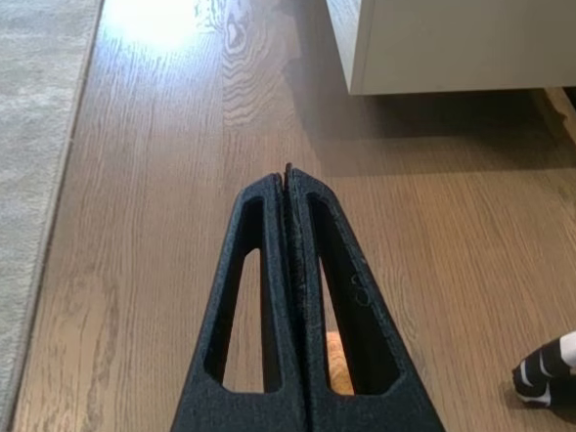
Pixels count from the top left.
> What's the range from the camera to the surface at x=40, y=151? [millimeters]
1032
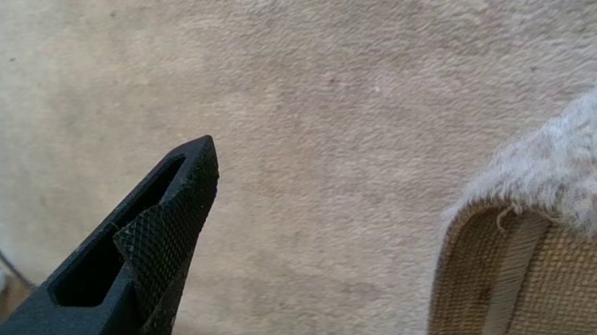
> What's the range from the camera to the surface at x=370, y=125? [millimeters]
407
